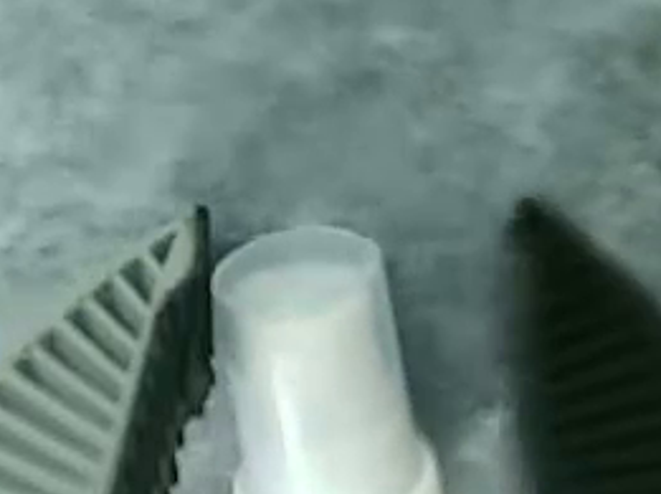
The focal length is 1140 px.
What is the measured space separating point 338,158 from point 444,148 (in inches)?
0.45

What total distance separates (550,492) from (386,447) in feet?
0.09

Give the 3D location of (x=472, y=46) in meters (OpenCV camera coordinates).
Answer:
(0.015, -0.021, 0.118)

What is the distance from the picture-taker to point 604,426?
0.327ft

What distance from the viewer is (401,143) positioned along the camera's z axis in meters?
0.12

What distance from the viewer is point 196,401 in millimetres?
121

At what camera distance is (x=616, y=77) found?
0.12 metres

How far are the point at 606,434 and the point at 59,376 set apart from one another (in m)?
0.05

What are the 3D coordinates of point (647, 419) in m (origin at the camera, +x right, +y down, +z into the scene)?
(0.027, 0.015, 0.100)

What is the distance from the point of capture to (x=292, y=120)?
12.0cm

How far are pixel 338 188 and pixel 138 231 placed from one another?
0.88 inches

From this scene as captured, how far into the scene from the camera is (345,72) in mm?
118

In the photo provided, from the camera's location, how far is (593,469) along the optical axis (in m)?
0.10

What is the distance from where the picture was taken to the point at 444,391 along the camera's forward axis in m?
0.13

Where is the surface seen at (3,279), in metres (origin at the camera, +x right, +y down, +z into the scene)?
(-0.036, 0.004, 0.127)

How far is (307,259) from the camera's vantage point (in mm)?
116

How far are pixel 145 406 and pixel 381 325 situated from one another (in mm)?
26

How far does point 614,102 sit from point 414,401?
4.1 centimetres
